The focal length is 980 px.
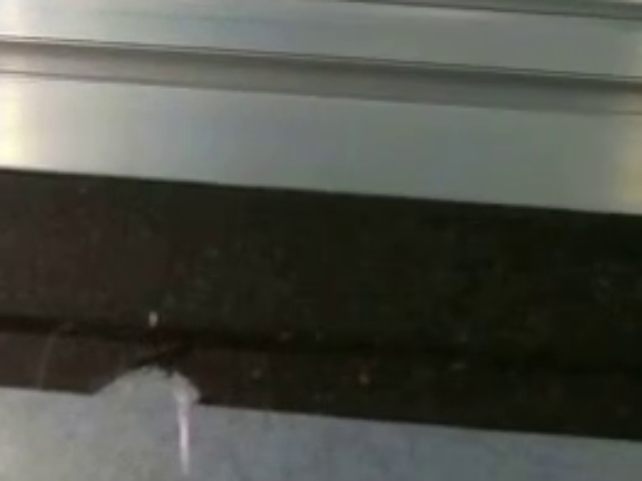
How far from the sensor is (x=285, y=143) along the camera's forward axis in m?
0.23

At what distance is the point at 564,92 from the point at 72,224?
7.77 inches

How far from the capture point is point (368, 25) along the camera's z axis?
230 millimetres

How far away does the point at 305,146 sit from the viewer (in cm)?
22.7

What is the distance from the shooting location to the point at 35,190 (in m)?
0.05

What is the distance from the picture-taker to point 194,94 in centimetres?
22.7

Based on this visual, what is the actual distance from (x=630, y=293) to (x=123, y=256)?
2.7 centimetres

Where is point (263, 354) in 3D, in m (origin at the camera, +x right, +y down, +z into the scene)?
(-0.003, 0.006, 0.052)

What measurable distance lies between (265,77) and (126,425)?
0.602ft

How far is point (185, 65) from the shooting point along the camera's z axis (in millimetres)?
227

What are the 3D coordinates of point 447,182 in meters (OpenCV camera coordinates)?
(0.028, -0.013, 0.229)

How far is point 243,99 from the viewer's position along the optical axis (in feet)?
0.75

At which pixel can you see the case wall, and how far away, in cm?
[133, 293], 5.1 cm

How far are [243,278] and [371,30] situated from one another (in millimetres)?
186

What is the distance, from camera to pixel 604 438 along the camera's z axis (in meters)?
0.05
